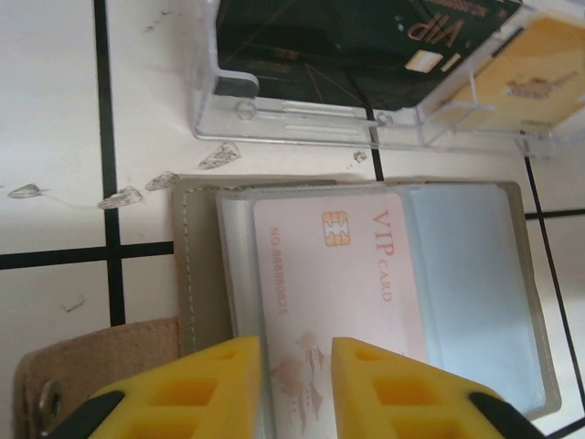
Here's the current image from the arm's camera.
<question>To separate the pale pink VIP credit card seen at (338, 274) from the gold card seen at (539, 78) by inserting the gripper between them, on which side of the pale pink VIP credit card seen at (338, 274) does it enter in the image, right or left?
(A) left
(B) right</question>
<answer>(B)</answer>
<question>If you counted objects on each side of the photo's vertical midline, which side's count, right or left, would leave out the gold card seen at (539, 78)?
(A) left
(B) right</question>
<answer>(A)</answer>
